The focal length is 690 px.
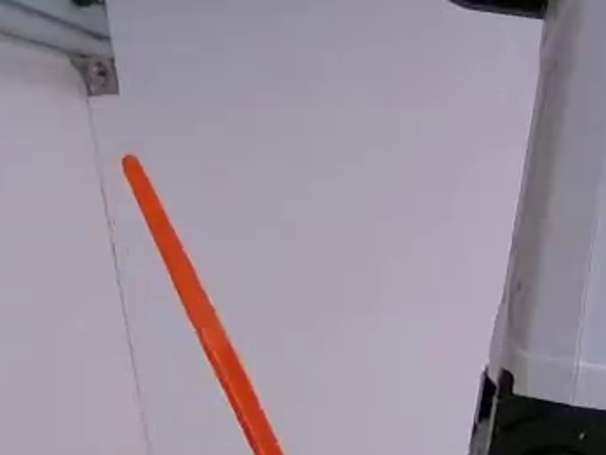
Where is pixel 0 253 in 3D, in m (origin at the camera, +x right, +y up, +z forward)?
(-0.265, -0.024, 0.626)

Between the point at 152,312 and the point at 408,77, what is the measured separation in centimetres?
41.9

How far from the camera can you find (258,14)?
0.808m

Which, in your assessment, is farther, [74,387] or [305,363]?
[305,363]

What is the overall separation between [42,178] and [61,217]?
4.8 cm

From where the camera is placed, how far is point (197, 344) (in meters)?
0.860

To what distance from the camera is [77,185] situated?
0.786 meters

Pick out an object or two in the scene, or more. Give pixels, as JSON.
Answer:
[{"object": "strap", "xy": [227, 365]}]

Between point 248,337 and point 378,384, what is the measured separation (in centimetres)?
17.3

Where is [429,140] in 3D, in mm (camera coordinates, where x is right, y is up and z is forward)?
(148, 101, 796)

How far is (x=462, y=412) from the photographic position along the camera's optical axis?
82.9 centimetres

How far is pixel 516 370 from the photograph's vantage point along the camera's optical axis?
26.3 centimetres

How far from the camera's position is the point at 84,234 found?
0.790 metres

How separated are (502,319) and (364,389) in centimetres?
58.3

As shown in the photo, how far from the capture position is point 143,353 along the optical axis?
868 millimetres

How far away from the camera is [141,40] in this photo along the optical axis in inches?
32.61

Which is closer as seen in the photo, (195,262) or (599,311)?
(599,311)

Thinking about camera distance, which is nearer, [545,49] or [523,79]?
[545,49]
